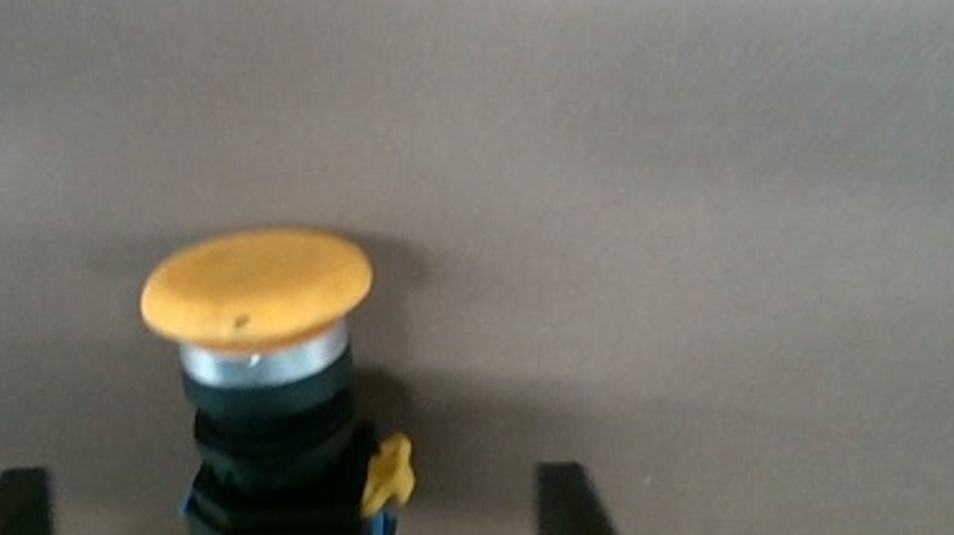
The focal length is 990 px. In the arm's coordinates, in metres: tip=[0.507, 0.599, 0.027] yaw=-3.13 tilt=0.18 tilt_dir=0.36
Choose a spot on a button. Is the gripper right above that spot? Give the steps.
Button: at (270, 465)
Spot straight below the gripper: (293, 492)
Gap right in the image ≈ -0.003 m
Gap up in the image ≈ 0.007 m
Image right, in the arm's axes = (cos(yaw), sin(yaw)) = (cos(-3.13), sin(-3.13)) = (-1.000, -0.012)
Image up, in the arm's axes = (-sin(yaw), cos(yaw)) = (0.012, -1.000)
Move = gap right * image right + gap up * image up = -0.003 * (-1.000, -0.012) + 0.007 * (0.012, -1.000) = (0.003, -0.007) m
New position = tip + move = (0.507, 0.599) + (0.003, -0.007) = (0.510, 0.592) m
Length of the move = sqrt(0.003^2 + (-0.007)^2) = 0.008 m
Lined up (within 0.02 m)? 0.008 < 0.02, so yes
